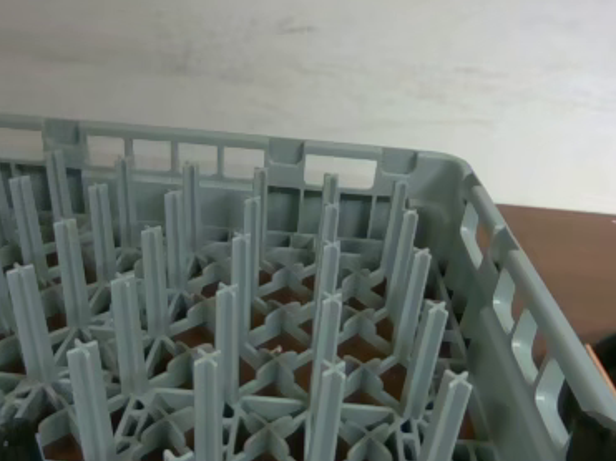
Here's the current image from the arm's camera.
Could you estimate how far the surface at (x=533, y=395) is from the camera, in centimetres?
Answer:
26.3 centimetres
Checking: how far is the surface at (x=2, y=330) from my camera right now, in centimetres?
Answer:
35.1 centimetres
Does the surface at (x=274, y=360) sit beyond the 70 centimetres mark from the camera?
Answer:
No
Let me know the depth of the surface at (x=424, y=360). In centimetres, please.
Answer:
28.8 centimetres
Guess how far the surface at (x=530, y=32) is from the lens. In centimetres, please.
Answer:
54.9 centimetres
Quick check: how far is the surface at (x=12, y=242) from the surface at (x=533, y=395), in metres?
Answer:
0.411 metres
